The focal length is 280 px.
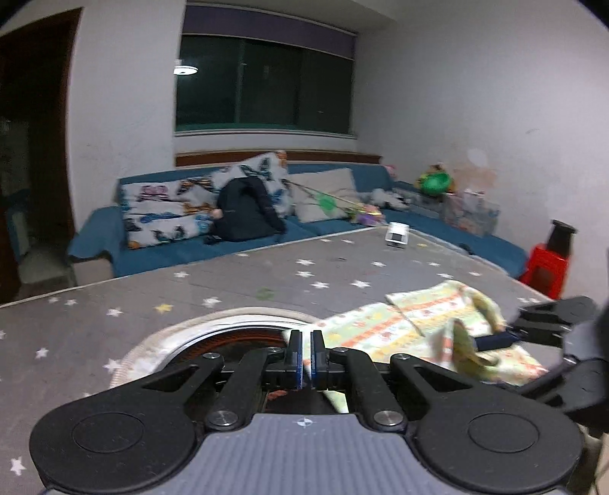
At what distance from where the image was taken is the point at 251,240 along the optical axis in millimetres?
1482

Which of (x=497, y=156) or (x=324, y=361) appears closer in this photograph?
(x=324, y=361)

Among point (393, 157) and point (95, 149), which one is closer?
point (95, 149)

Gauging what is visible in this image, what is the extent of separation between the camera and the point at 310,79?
8.410 feet

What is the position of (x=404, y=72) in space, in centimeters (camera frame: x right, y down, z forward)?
(94.7, -190.1, 215.6)

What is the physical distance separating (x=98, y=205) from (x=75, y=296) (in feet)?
5.219

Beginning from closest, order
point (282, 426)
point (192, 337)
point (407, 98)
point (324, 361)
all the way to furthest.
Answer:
point (282, 426)
point (324, 361)
point (192, 337)
point (407, 98)

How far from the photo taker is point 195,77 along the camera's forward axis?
6.560 ft

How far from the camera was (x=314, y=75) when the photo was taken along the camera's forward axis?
8.373ft

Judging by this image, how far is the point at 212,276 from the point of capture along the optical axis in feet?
1.543

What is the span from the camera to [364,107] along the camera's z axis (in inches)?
108.36

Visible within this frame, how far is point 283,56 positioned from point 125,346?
9.952ft

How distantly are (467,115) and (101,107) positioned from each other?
8.863 ft

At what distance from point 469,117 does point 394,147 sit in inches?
35.56

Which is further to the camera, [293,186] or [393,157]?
[393,157]

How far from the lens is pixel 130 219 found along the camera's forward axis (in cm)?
139.6

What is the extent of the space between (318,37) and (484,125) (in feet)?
6.461

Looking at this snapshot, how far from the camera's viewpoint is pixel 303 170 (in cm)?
209.3

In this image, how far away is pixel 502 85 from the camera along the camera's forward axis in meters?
1.418

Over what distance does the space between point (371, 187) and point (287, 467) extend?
2.503 m

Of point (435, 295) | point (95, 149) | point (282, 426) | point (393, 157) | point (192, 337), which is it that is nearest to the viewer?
point (282, 426)

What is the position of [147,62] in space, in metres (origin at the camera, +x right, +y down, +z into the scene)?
(-1.057, -1.351, 1.266)

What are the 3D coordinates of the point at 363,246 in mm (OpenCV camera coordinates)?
(128, -47, 634)
